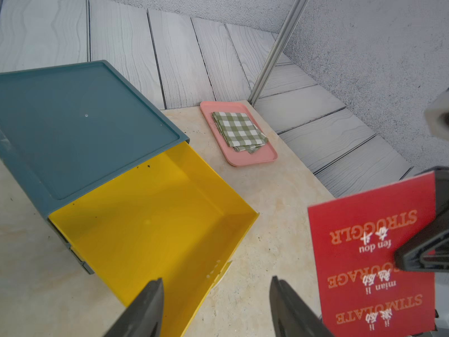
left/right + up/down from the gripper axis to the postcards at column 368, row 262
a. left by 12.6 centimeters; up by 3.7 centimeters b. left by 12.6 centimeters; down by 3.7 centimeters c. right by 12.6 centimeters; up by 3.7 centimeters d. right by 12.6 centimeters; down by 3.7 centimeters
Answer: d
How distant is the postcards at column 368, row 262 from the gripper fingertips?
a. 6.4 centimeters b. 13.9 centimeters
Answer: b
